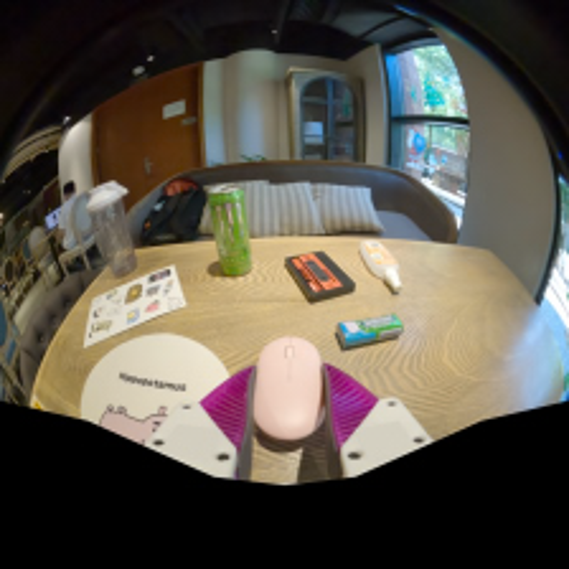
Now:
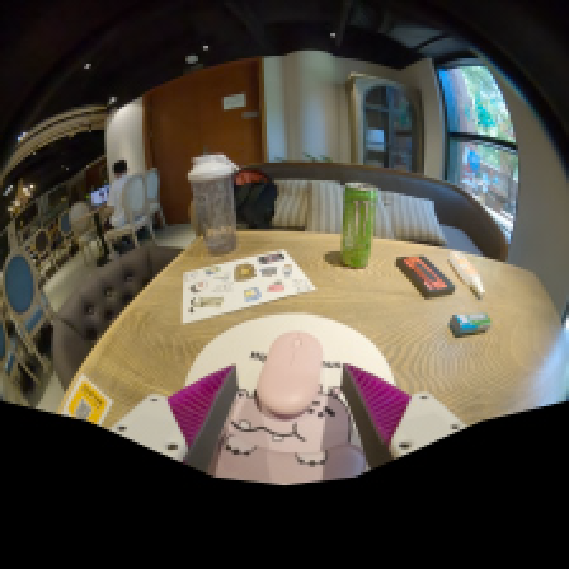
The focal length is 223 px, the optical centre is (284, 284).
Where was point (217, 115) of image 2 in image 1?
[157, 125]
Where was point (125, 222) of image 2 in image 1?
[75, 243]
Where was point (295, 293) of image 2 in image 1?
[168, 311]
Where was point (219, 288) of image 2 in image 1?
[112, 311]
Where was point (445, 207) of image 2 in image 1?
[383, 192]
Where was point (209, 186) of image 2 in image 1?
[103, 215]
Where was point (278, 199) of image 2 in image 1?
[206, 205]
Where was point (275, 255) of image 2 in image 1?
[163, 272]
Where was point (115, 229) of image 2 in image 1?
[67, 252]
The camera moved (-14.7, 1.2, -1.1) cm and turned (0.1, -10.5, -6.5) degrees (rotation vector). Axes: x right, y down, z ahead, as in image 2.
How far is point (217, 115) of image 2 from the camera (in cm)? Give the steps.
In image 1: (157, 125)
Lens distortion: too large to triangulate
Depth by eye ≈ 226.0 cm
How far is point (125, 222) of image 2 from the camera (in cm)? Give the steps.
In image 1: (75, 243)
Lens distortion: too large to triangulate
Depth by eye ≈ 200.1 cm
